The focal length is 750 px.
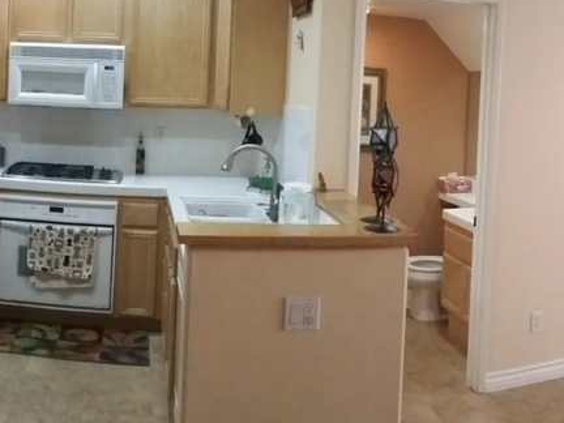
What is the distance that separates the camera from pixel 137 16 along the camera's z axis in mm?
4627

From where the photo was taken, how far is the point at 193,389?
2.37 metres

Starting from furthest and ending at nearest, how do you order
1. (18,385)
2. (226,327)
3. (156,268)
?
(156,268) → (18,385) → (226,327)

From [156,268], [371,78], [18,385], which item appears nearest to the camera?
[18,385]

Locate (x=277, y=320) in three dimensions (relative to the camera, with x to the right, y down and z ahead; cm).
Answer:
(-1, 35, 239)

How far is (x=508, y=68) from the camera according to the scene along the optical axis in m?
3.63

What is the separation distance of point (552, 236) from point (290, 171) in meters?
1.43

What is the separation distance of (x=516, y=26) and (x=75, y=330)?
10.1ft

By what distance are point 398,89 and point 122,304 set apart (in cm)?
273

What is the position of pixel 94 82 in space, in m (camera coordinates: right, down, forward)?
(-1.13, -0.78, 4.55)

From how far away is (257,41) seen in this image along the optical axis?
13.4 feet

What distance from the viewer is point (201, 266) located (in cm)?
233

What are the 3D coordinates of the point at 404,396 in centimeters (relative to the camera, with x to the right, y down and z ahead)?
(61, 92, 373)

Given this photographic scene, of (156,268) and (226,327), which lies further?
(156,268)

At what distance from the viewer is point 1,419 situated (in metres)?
3.38

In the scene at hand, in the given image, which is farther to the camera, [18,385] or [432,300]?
[432,300]

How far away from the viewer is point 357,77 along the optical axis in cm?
333

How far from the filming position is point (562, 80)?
380 cm

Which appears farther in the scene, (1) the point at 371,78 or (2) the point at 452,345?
(1) the point at 371,78

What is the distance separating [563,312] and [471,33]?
2354 millimetres

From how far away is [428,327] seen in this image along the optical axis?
4.90 m

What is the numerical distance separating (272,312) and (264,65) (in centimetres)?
205

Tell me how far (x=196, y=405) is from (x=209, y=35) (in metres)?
2.83
